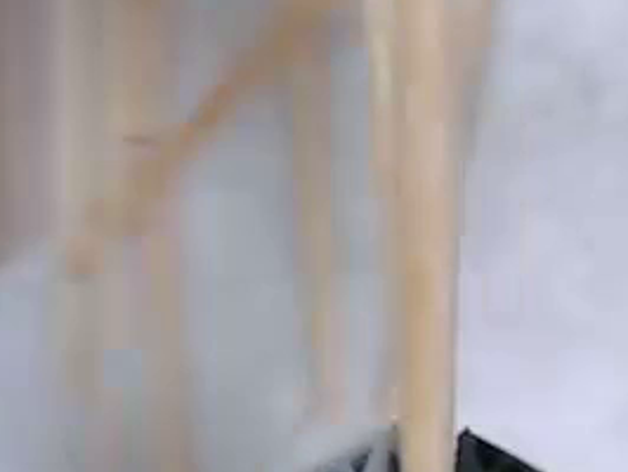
Are the camera and the spot at (324, 123) separated by more than 460 mm?
No.

Range to the spot at (555, 411) (millimeters)?
Around 229 mm.

Can you tell if the spot at (508, 407) is more than 500 mm away from the camera?
No.

Please tell me the depth of the spot at (241, 312) as seen from the camera. (in millimeters)
Around 234 mm.

